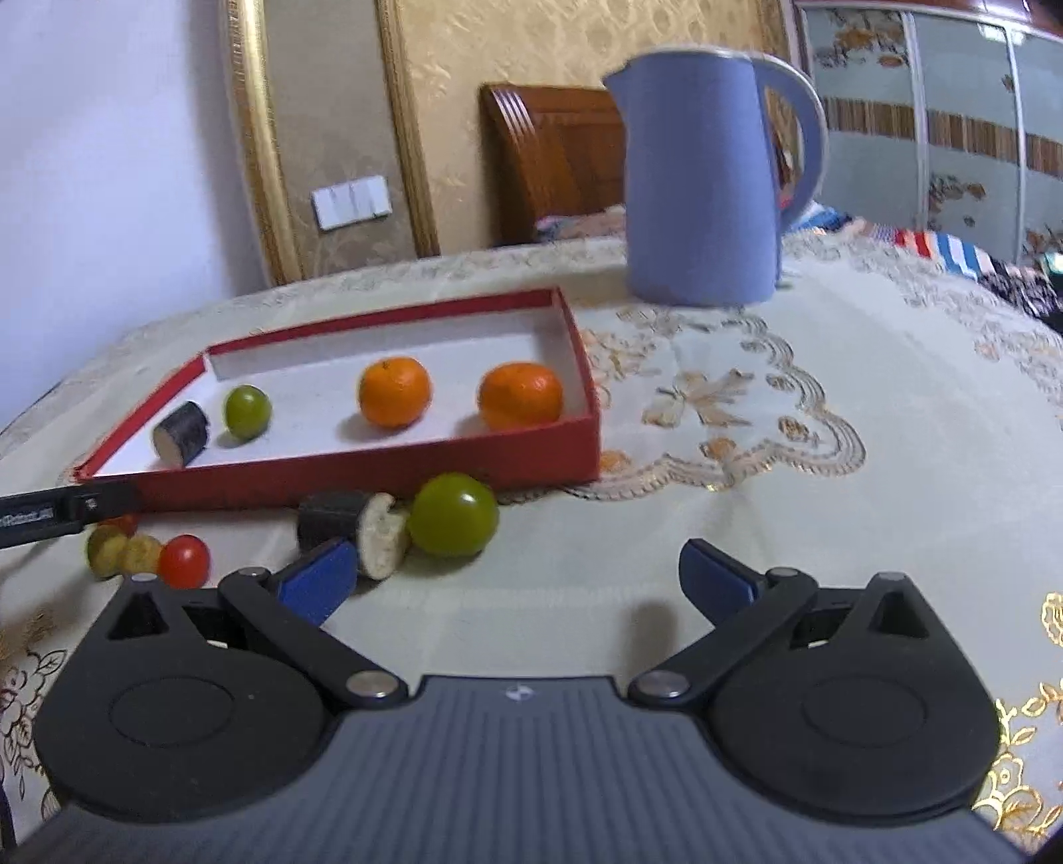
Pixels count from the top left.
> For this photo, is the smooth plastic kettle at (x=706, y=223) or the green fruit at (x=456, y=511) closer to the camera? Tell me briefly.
The green fruit, by the look of it.
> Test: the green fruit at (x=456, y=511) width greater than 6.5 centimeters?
No.
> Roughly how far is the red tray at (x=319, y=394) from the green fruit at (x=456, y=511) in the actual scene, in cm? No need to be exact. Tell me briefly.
Somewhere around 20 centimeters.
